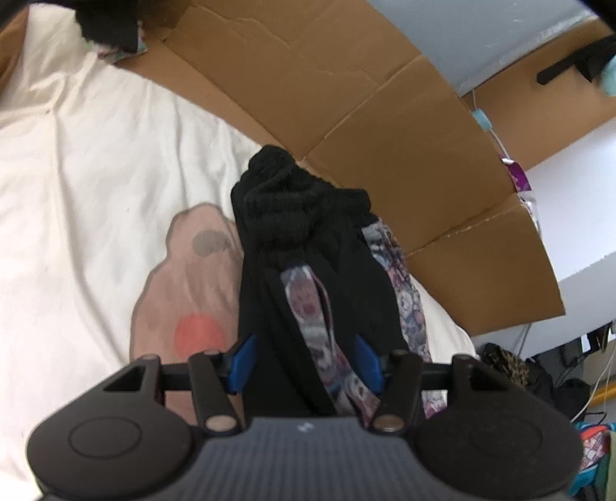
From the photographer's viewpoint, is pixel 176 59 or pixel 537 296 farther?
pixel 537 296

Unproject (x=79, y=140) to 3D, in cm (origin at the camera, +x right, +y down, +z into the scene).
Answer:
(-18.4, -10.7, 15.7)

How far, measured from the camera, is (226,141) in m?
0.27

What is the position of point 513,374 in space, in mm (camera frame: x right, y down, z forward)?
(395, 195, 403)

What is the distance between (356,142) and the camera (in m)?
0.30

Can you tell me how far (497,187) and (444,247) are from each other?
11.9 cm

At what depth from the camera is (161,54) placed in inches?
9.42

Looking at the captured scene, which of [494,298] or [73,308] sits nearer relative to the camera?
[73,308]

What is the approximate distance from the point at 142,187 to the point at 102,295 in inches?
3.60

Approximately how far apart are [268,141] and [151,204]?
191 millimetres

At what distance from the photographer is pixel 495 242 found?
12.79 inches

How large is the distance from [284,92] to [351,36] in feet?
0.34

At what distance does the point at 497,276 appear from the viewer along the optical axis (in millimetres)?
355

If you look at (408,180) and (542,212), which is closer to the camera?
(408,180)

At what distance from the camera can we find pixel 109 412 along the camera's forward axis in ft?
0.17

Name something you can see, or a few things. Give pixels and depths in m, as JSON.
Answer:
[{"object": "white sheet", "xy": [96, 162], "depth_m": 0.166}]

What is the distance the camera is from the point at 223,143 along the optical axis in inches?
10.36

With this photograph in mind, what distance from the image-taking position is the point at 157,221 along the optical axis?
0.19 meters
